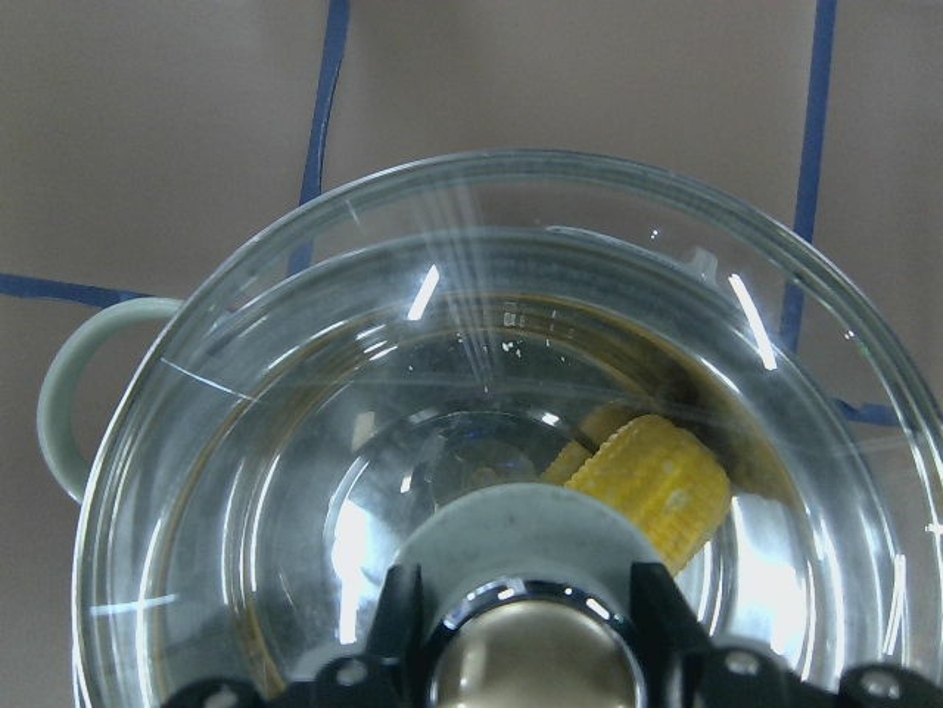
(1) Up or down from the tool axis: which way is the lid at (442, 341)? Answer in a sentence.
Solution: To aim directly at the lid at (442, 341), the end effector must shift, in its own frame, up.
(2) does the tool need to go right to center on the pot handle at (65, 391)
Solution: no
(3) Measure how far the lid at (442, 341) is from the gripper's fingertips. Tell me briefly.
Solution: Around 10.6 cm, I'd say.
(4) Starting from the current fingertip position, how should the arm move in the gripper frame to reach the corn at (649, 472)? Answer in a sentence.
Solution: Move the gripper 5.0 cm to the right, 0.7 cm up and 8.4 cm forward.
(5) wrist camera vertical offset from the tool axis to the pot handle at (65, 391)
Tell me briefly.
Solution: 4.1 cm up.
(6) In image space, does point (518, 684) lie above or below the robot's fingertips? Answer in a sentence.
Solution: In the 2D image, point (518, 684) is below the robot's fingertips.
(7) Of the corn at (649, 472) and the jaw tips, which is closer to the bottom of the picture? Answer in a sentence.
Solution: The jaw tips are closer to the bottom edge than the corn at (649, 472).
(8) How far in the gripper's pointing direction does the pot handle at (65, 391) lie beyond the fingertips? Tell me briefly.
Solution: 5.2 cm more.
